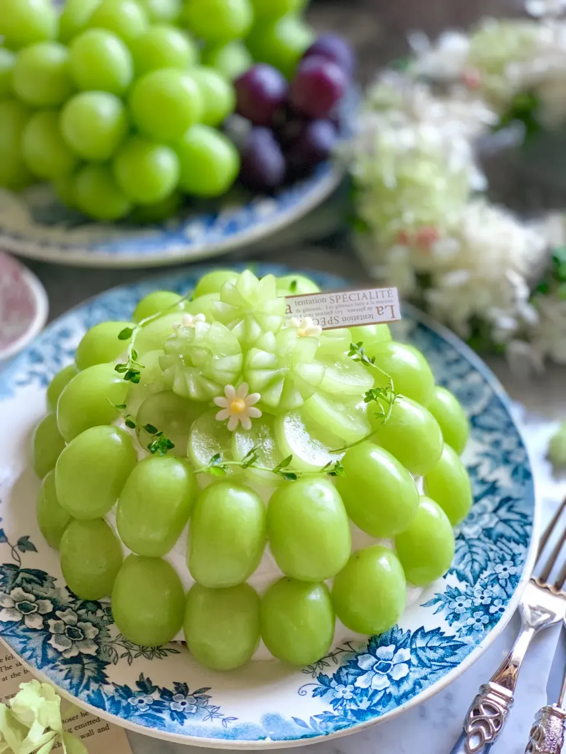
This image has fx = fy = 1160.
<question>What's the length of the vector from point [393, 404] to the bunch of purple grapes at [292, 113], in cm? Round it.</question>
<answer>22</answer>
<question>Guess how far point [295, 640] is from the lens. [cm] Round it.</question>
<answer>36</answer>
<question>From the camera's point of view, which is nearer: the paper label with text at [345, 307] or the purple grape at [262, 161]?</question>
<answer>paper label with text</answer>
<question>Can you tell how far the thyme sprig at [277, 470] is from the camera, in cm? Round it.</question>
<answer>36</answer>
